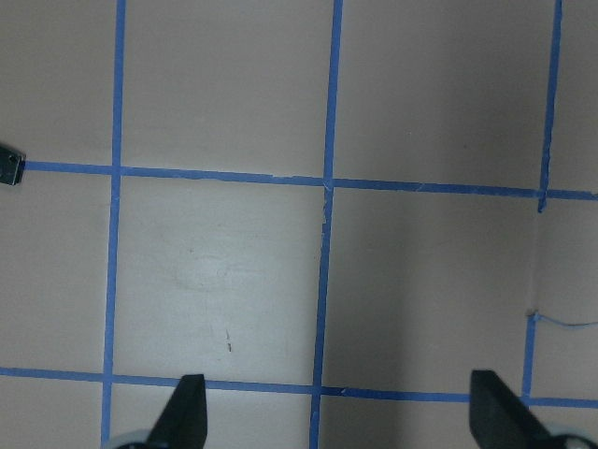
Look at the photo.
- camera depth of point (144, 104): 487 millimetres.
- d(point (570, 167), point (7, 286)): 655 millimetres.
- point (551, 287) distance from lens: 494 millimetres.
